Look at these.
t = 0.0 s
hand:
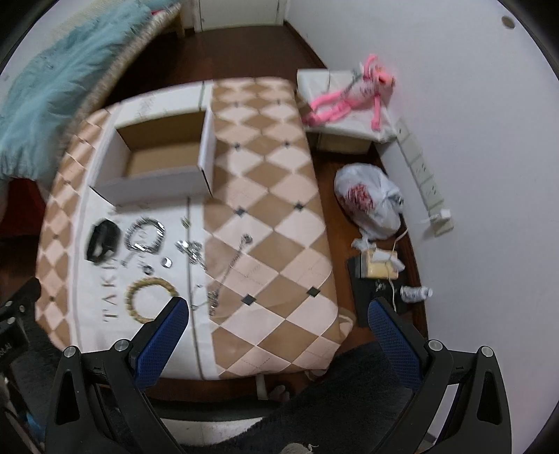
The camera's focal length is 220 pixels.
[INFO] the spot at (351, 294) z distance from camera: 726 millimetres
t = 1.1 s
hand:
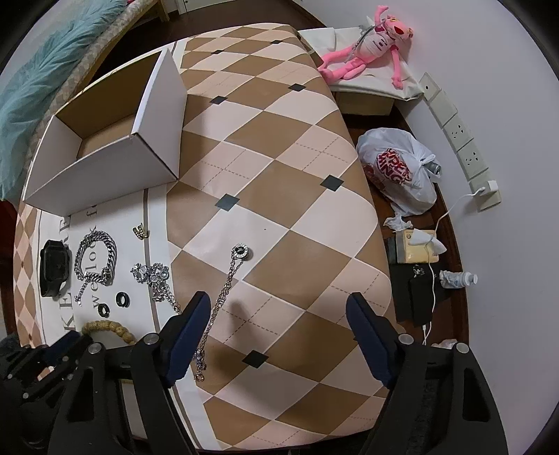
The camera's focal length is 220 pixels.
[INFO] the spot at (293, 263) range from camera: 153 millimetres
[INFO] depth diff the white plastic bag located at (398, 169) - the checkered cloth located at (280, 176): 294 millimetres
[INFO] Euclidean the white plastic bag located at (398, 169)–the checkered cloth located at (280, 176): 436 millimetres
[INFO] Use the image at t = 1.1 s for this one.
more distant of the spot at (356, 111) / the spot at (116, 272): the spot at (356, 111)
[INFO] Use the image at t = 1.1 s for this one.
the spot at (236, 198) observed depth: 163 millimetres
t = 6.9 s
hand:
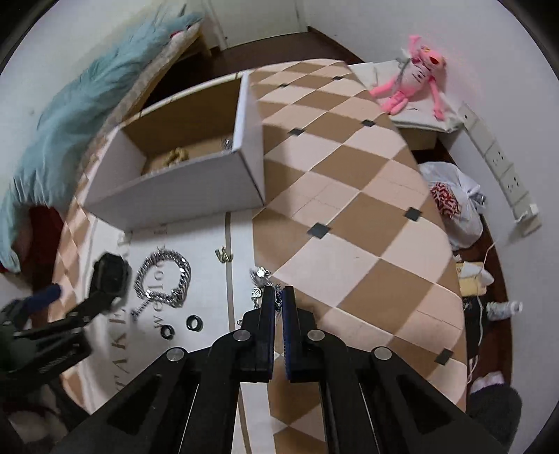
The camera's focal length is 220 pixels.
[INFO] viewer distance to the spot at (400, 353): 120 millimetres
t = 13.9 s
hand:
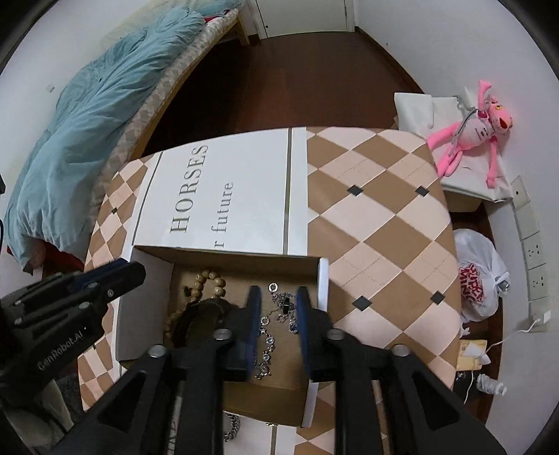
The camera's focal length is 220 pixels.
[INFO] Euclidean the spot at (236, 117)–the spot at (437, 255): 1087 millimetres
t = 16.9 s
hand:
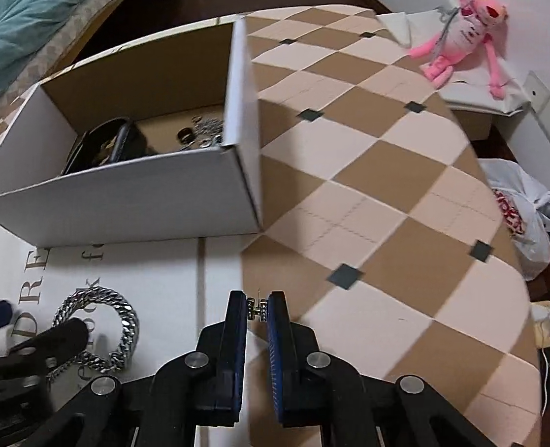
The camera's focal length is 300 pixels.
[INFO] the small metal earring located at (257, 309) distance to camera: 143 millimetres
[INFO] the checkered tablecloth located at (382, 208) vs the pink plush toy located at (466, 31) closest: the checkered tablecloth
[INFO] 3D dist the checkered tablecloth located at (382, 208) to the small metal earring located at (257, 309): 89 millimetres
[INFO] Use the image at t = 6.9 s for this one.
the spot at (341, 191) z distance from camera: 177 millimetres
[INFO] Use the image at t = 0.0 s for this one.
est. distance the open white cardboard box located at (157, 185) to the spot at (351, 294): 693 millimetres
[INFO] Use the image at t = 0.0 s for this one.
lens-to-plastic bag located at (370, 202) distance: 627 millimetres
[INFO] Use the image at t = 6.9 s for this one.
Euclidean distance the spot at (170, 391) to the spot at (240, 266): 128 millimetres
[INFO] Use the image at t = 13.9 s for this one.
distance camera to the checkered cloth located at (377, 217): 208 millimetres
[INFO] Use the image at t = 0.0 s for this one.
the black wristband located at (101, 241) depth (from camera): 234 millimetres
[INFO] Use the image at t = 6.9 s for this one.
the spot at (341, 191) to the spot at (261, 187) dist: 68 millimetres
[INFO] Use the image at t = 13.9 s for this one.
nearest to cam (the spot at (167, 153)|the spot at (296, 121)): the spot at (167, 153)
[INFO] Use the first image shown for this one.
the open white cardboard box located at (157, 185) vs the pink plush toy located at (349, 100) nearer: the open white cardboard box
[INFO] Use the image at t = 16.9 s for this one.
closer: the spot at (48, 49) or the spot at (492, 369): the spot at (492, 369)
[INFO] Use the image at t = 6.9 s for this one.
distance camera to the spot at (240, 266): 169 millimetres
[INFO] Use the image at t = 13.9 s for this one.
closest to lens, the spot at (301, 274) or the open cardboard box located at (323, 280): the open cardboard box located at (323, 280)
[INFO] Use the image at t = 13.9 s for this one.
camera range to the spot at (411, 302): 173 millimetres
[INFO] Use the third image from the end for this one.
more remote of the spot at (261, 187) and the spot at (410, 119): the spot at (410, 119)
